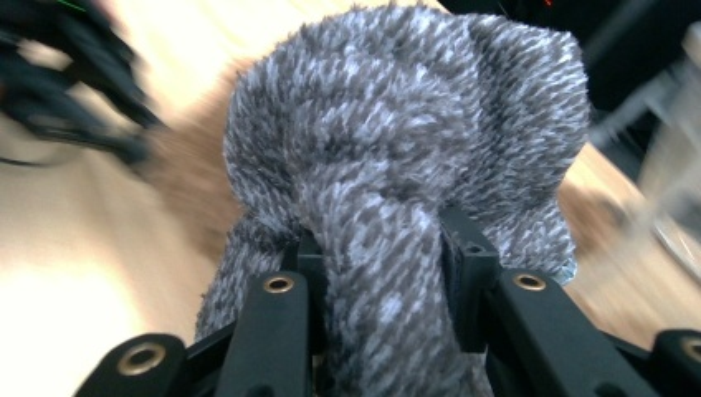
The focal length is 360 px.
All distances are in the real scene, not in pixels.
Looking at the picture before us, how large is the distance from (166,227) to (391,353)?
0.20m

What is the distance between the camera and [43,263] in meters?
0.19

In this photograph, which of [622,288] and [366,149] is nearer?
[366,149]

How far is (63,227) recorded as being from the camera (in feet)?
0.68

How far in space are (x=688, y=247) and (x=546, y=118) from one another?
439mm

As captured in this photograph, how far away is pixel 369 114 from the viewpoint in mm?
84

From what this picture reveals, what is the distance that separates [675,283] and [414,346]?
0.42 metres

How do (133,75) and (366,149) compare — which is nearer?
(366,149)

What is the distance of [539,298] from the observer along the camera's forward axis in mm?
65

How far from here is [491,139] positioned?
0.310 ft

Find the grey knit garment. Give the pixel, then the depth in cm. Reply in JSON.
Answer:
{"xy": [414, 141], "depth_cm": 8.3}

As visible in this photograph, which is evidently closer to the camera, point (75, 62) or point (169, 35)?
point (75, 62)

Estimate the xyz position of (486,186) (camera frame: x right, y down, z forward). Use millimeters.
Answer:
(37, -3, 98)

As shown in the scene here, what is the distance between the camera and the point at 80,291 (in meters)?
0.19

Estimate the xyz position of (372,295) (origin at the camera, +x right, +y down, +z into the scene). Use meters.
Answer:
(0.005, 0.019, 0.071)

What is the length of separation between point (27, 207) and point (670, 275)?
532 millimetres

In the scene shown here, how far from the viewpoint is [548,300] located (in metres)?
0.07

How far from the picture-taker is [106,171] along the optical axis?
0.23 meters
